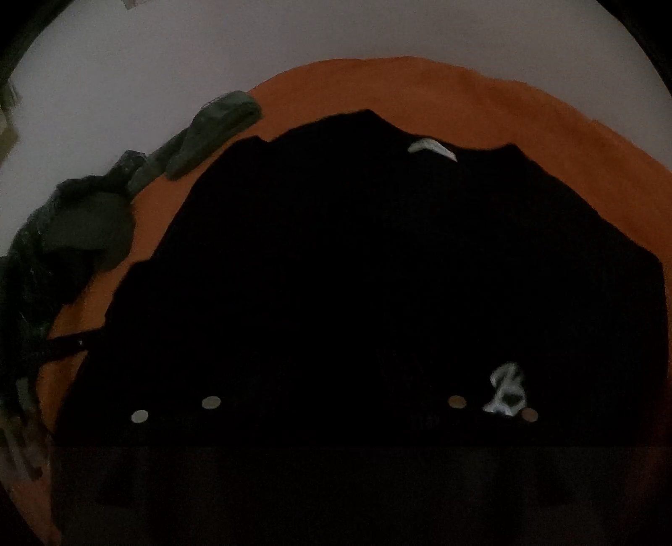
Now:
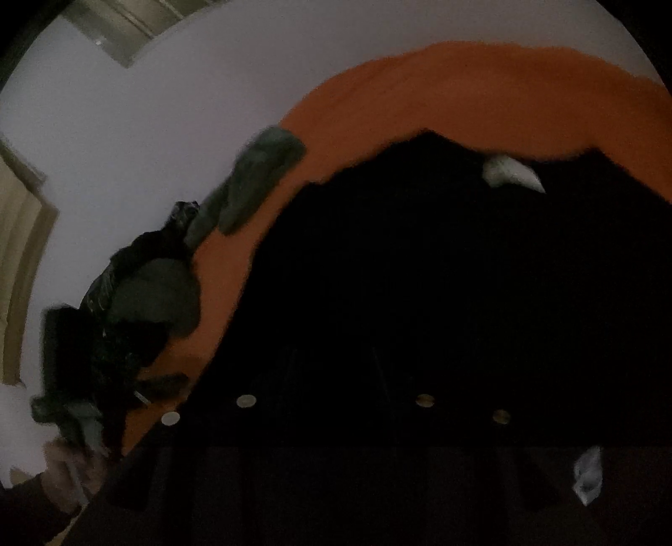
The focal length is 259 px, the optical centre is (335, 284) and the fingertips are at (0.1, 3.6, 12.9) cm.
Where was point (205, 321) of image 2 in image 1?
[133, 255]
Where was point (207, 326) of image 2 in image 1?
[134, 258]
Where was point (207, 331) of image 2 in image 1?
[132, 261]
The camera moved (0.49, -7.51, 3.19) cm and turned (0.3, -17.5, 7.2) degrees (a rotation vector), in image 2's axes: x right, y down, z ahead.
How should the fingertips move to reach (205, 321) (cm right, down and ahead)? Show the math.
In image 1: (133, 255)
Lens distortion: too large to triangulate
Depth by eye: about 31.9 cm
Right of the camera: about -17.7 cm
Down from the camera: about 5.1 cm
From the fingertips = (right, down, depth) - fingertips = (-17.7, 5.1, 31.9) - (0.1, 3.6, 12.9) = (-17.8, 1.5, 19.0) cm
If I closed now, would that point be between the fingertips? no
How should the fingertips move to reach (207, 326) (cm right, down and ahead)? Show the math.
In image 1: (134, 258)
Lens distortion: too large to triangulate
Depth by eye: about 31.5 cm
Right of the camera: about -17.2 cm
Down from the camera: about 5.6 cm
From the fingertips = (right, down, depth) - fingertips = (-17.2, 5.6, 31.5) - (0.1, 3.6, 12.9) = (-17.3, 2.0, 18.6) cm
If I closed now, would that point be between the fingertips? no
